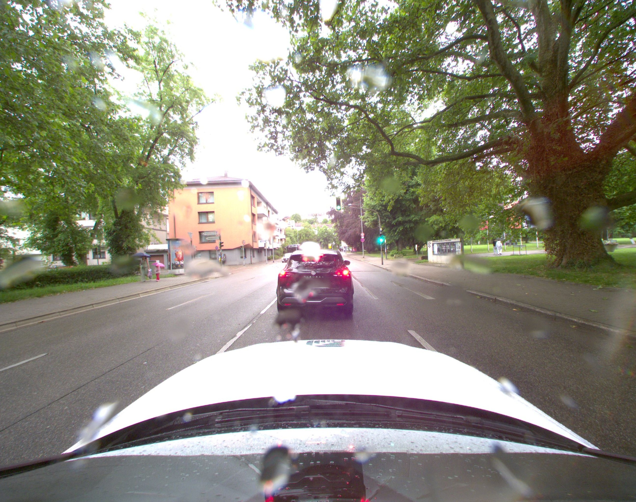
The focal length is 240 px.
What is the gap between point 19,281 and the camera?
1153cm

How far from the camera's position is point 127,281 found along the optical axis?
13.9 meters

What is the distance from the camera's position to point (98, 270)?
50.1 feet

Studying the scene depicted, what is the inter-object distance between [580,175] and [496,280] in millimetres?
5067

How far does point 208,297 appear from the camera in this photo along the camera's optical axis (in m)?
8.81

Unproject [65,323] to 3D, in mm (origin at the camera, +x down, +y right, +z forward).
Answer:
(1921, -6784, 6292)

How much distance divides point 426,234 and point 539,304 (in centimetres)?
2646

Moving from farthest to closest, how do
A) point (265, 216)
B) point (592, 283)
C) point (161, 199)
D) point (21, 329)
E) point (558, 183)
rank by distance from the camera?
point (265, 216) → point (161, 199) → point (558, 183) → point (592, 283) → point (21, 329)

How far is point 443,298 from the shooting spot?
7.38 m

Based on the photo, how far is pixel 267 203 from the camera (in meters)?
48.1

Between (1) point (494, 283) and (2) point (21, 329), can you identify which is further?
(1) point (494, 283)

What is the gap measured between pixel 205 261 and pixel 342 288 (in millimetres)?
33474

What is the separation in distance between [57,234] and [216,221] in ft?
54.7

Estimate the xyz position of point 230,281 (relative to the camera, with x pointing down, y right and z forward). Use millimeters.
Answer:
(1870, -5518, 14265)

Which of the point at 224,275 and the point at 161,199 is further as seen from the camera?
the point at 224,275

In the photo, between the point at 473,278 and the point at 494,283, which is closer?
the point at 494,283

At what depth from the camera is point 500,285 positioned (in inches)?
321

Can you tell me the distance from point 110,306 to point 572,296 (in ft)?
46.7

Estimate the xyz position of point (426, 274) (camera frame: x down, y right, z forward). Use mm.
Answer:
(1344, 5674, 12951)

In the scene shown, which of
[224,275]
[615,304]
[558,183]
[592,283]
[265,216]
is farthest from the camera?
[265,216]

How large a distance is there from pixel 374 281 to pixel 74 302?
11964 millimetres

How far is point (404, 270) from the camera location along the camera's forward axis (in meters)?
15.9

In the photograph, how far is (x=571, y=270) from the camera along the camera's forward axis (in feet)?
29.2
